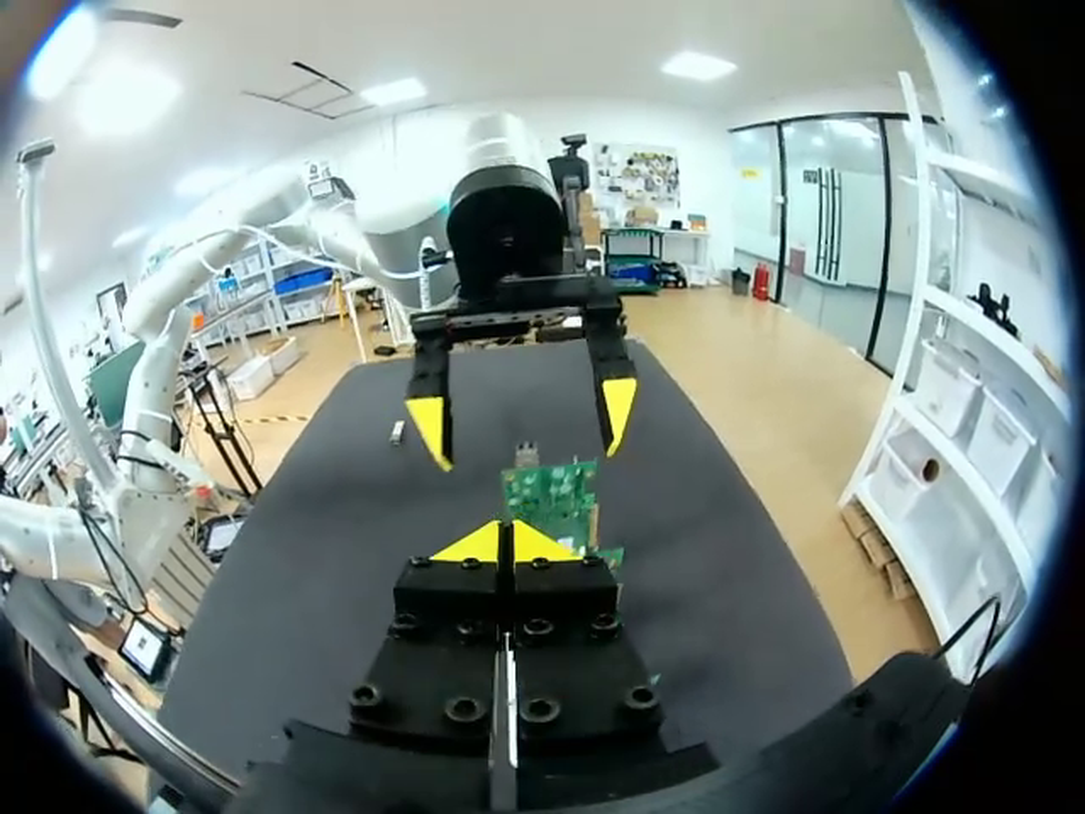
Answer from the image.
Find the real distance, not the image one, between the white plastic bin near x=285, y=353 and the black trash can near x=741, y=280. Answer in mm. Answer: The vector from the white plastic bin near x=285, y=353 to the black trash can near x=741, y=280 has a length of 5106 mm.
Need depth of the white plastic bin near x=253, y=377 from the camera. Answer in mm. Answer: Relative to the camera, the white plastic bin near x=253, y=377 sits at a depth of 2489 mm.
